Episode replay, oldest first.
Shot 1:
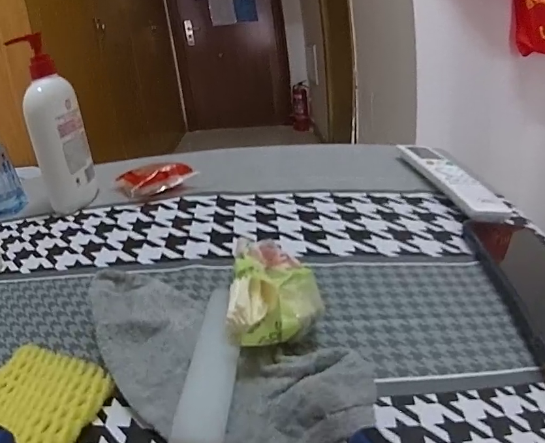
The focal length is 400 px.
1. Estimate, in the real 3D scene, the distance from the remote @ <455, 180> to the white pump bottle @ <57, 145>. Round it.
39 centimetres
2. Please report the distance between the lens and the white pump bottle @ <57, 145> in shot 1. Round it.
35 centimetres
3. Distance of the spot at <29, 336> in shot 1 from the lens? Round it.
21 centimetres
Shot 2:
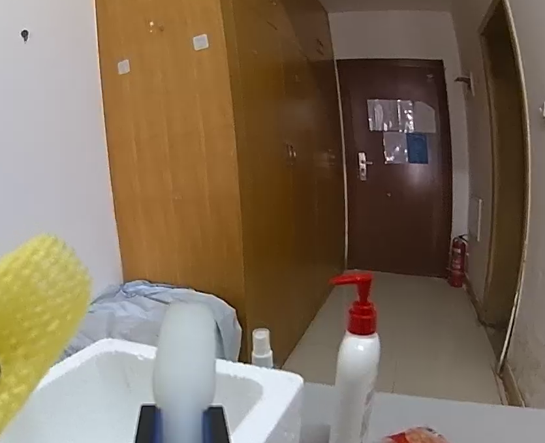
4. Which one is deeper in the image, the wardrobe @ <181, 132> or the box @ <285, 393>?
the wardrobe
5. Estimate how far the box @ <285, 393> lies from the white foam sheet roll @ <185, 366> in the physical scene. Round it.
12 centimetres
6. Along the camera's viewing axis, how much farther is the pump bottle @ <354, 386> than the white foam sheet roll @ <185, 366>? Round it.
21 centimetres
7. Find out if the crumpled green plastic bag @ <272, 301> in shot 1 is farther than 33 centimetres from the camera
no
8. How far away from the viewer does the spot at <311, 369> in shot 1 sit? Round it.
17 centimetres
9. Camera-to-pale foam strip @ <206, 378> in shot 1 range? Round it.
16 centimetres
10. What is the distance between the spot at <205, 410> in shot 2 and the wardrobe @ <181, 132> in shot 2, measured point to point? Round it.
147 centimetres
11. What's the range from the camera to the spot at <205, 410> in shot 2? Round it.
11 centimetres
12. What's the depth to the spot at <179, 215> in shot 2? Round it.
154 centimetres
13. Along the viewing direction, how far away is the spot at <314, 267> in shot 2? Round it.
266 centimetres
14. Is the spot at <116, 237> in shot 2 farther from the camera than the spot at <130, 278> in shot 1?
yes
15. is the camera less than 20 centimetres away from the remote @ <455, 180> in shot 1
no
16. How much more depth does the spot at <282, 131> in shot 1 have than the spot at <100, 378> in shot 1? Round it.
350 centimetres
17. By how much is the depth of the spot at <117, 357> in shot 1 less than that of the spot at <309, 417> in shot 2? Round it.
26 centimetres
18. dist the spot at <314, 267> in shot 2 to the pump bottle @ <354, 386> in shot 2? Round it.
235 centimetres
